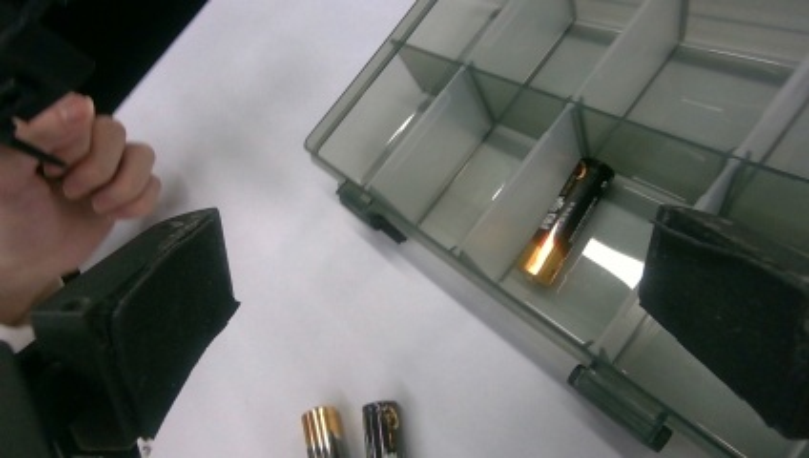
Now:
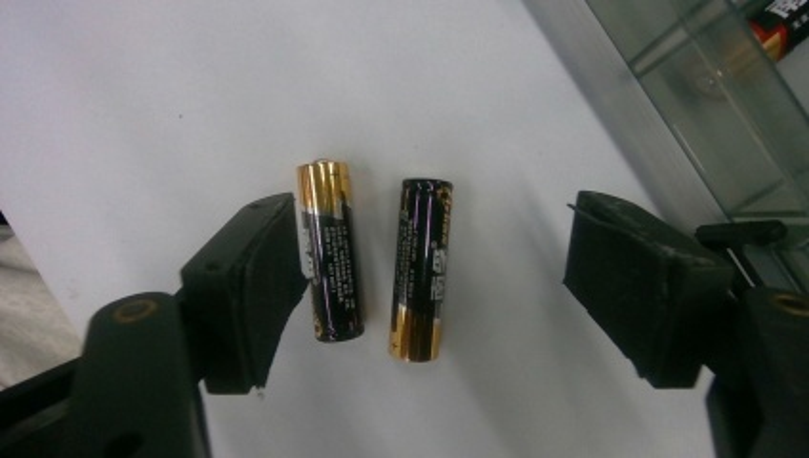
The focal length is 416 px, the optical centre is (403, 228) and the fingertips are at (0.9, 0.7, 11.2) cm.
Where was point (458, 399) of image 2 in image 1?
out of view
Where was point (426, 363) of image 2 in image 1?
out of view
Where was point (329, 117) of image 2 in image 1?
[324, 376]
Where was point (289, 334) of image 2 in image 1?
out of view
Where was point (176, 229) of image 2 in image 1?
out of view
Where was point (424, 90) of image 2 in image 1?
[374, 341]
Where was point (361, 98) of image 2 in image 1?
[340, 357]
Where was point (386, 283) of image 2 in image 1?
out of view
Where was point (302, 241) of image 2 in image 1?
out of view
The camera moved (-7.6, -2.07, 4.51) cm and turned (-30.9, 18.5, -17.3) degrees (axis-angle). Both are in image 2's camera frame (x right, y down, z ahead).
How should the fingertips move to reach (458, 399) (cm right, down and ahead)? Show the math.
In image 1: out of view, so can't triangulate
Estimated depth ≈ 12.3 cm
Right of the camera = (x - centre x) * depth / focal length = (458 - 403) * 12.3 / 416 = 1.6 cm
Down from the camera = (y - centre y) * depth / focal length = (399 - 228) * 12.3 / 416 = 5.1 cm
Offset = (right, down, depth) - fingertips = (1.6, 5.1, 12.3) - (0.9, 0.7, 11.2) = (0.7, 4.4, 1.1) cm
Between the fingers? no
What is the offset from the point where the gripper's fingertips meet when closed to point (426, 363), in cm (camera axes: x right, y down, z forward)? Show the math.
In image 1: out of view, so can't triangulate
Estimated depth ≈ 12.4 cm
Right of the camera = (x - centre x) * depth / focal length = (426 - 403) * 12.4 / 416 = 0.7 cm
Down from the camera = (y - centre y) * depth / focal length = (363 - 228) * 12.4 / 416 = 4.0 cm
Offset = (right, down, depth) - fingertips = (0.7, 4.0, 12.4) - (0.9, 0.7, 11.2) = (-0.2, 3.3, 1.2) cm
Between the fingers? no
